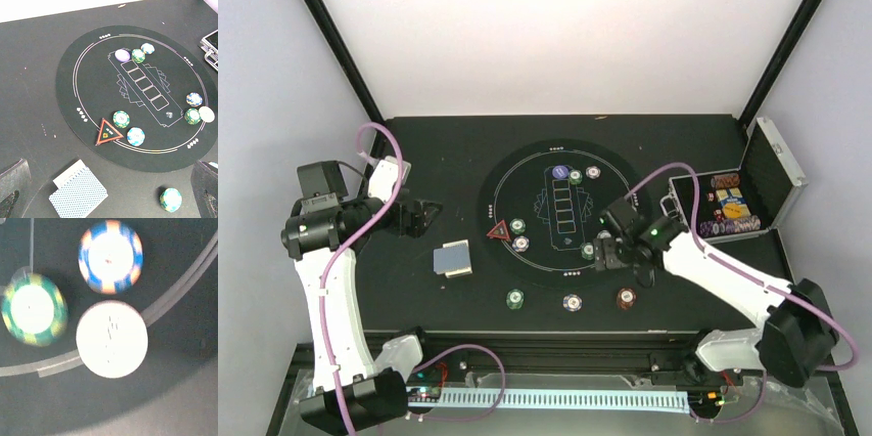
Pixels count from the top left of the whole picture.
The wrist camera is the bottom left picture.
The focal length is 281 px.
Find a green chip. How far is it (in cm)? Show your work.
Location: (33, 308)
Edges: (4, 322), (63, 298)
Span in the image = √((63 - 4)² + (322 - 298)²) = 64 px
Real span ≈ 4.1 cm
Distance from the camera = focal length · real span / span in the image = 281 · 4.1 / 64 = 18.0 cm
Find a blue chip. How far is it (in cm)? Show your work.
Location: (110, 255)
Edges: (110, 220), (110, 294)
Span in the image = 294 - 220 = 74 px
Real span ≈ 4.5 cm
Distance from the camera = focal length · real span / span in the image = 281 · 4.5 / 74 = 17.1 cm
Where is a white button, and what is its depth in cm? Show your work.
Location: (111, 339)
Edges: (111, 301), (111, 378)
Span in the image = 378 - 301 = 77 px
Real span ≈ 5.1 cm
Distance from the camera = focal length · real span / span in the image = 281 · 5.1 / 77 = 18.6 cm
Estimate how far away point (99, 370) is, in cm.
18.8
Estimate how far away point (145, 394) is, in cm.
19.2
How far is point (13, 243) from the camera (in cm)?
19.1
